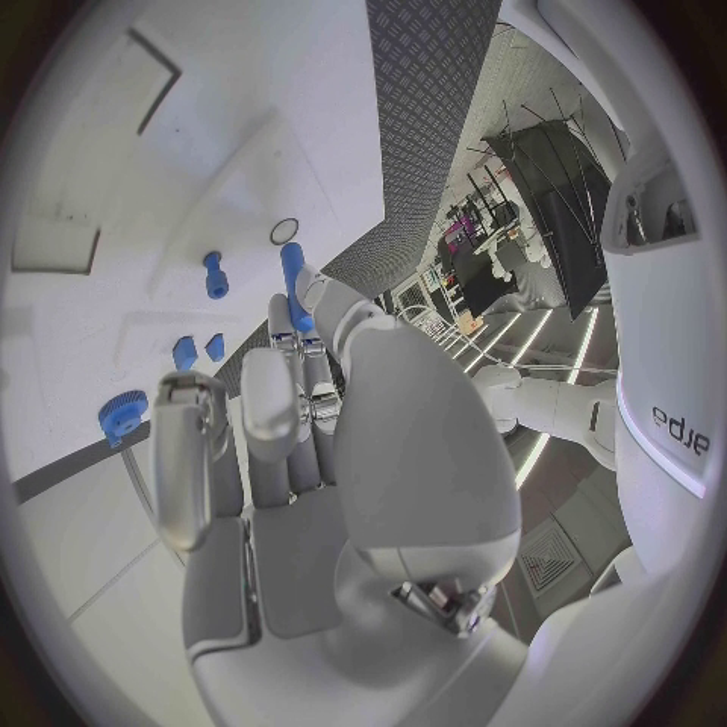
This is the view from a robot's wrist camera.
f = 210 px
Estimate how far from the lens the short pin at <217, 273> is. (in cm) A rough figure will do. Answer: Roughly 10 centimetres.
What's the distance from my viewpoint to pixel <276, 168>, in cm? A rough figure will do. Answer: Roughly 9 centimetres.
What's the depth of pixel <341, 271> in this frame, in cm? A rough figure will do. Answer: Roughly 28 centimetres.
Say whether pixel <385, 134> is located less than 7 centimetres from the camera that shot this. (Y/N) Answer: N.
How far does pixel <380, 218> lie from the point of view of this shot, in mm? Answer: Roughly 211 millimetres.
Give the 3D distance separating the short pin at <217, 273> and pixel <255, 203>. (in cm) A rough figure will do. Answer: Roughly 4 centimetres.
